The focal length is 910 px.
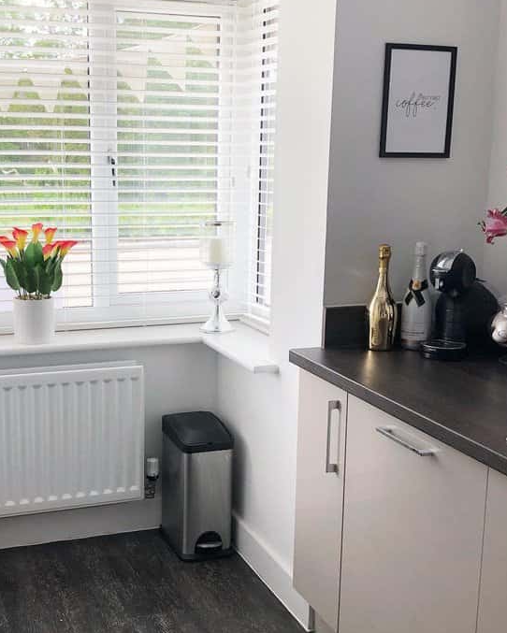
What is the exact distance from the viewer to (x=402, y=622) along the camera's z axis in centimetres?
226

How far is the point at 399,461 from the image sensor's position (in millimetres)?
2229

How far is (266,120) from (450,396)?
1.63 meters

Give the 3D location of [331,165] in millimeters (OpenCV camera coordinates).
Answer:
(231, -451, 2744)

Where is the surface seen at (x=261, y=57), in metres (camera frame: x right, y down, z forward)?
(0.03, -1.00, 3.54)

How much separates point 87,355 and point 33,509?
62 centimetres

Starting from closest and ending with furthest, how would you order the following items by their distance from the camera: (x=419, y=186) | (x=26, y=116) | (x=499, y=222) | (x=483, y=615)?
(x=483, y=615) → (x=499, y=222) → (x=419, y=186) → (x=26, y=116)

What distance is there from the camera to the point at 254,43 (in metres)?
3.59

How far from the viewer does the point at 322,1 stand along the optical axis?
2.75 meters

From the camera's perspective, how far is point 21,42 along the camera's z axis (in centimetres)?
337

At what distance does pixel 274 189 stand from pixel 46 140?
97cm

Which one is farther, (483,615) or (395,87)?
(395,87)

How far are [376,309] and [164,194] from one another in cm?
125

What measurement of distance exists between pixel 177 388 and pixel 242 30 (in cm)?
146

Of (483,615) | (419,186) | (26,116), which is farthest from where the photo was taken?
(26,116)

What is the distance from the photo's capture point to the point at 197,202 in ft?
12.2

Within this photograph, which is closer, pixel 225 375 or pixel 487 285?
pixel 487 285

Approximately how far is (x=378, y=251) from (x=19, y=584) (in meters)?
1.73

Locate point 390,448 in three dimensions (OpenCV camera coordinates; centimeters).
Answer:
(34, 33, 227)

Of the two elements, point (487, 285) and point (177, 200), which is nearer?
point (487, 285)

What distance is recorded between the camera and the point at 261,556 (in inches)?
130

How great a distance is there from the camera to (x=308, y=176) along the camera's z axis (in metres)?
2.87

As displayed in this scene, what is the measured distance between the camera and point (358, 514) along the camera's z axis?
244cm
